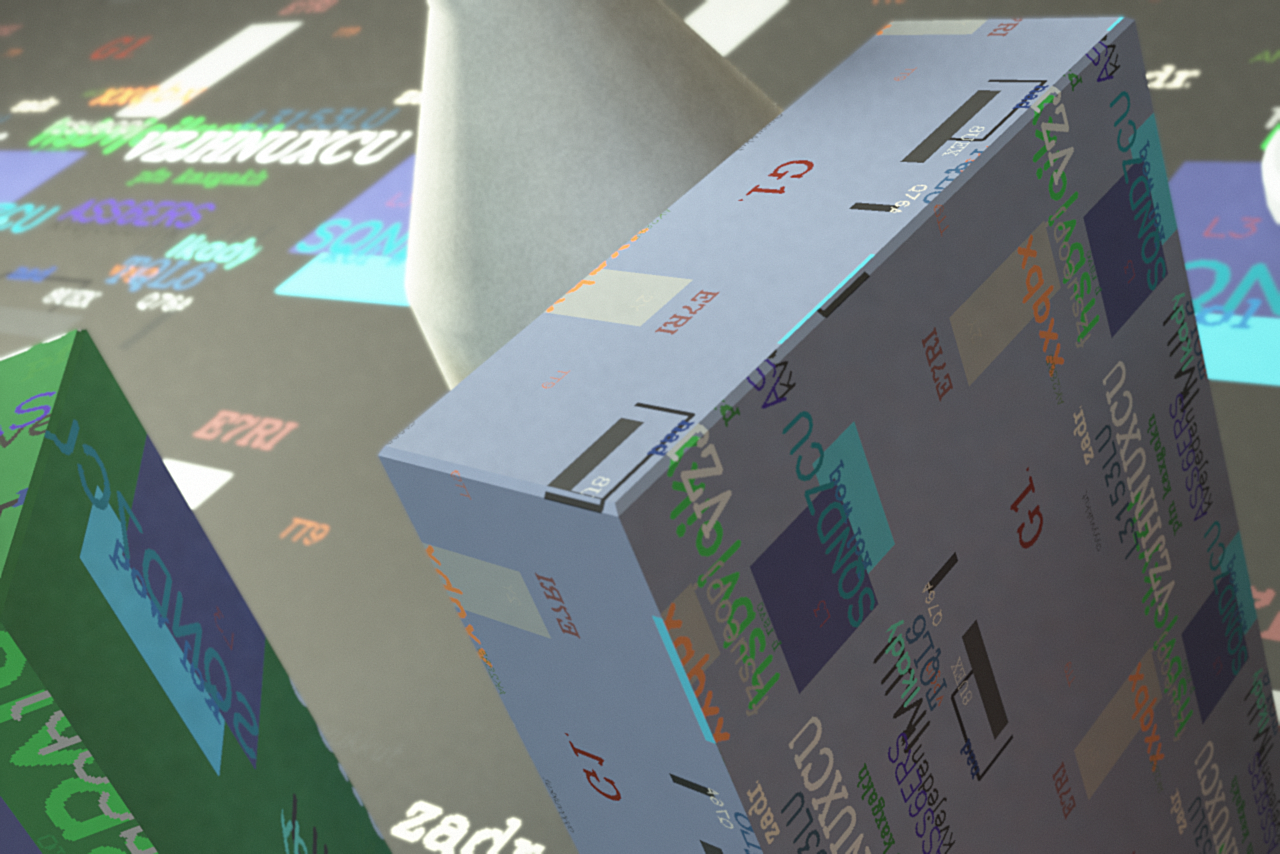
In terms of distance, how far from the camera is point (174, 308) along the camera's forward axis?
27.22 inches

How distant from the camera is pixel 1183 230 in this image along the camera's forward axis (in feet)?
1.60

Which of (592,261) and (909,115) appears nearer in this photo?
(909,115)

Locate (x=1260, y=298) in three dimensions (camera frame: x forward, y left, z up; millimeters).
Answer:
(449, -157, 32)

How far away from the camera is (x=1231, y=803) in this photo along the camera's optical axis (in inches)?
10.19

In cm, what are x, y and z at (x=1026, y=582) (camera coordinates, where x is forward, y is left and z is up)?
(21.0, -4.6, -1.8)

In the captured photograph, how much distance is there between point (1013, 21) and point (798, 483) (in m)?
0.08

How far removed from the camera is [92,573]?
20.5 centimetres

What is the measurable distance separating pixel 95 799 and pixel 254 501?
35.6 cm

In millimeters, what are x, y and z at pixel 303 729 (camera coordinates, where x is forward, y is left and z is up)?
(263, 50, -45)

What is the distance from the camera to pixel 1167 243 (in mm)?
222

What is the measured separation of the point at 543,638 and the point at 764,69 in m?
0.53

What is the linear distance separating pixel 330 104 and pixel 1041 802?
678mm

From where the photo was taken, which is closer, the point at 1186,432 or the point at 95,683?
the point at 95,683

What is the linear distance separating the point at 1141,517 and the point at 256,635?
125 mm

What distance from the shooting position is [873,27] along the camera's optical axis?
68.7 cm

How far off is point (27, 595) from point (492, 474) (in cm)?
5.4

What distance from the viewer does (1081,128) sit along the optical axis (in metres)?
0.20

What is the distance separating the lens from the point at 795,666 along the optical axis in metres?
0.18

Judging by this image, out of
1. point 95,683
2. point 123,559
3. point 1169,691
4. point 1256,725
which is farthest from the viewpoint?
point 1256,725

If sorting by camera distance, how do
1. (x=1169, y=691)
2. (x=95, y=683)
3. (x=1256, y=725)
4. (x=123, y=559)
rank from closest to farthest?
(x=95, y=683) < (x=123, y=559) < (x=1169, y=691) < (x=1256, y=725)

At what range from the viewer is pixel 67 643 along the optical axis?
0.19 metres
